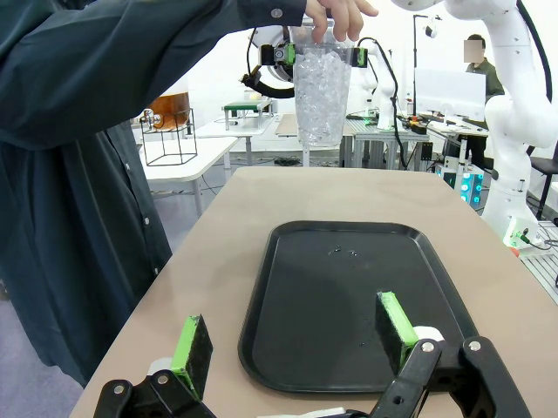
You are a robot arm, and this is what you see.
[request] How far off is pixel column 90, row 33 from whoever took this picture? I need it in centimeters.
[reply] approximately 23.0 centimeters
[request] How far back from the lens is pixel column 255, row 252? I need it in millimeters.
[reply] approximately 492 millimeters
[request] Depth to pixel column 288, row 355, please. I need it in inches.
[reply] approximately 12.1 inches
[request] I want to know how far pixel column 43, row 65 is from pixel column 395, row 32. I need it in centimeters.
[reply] approximately 364.5 centimeters
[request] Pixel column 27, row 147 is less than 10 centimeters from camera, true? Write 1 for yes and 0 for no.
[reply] 0
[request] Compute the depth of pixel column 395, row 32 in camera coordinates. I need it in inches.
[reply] approximately 116.3 inches
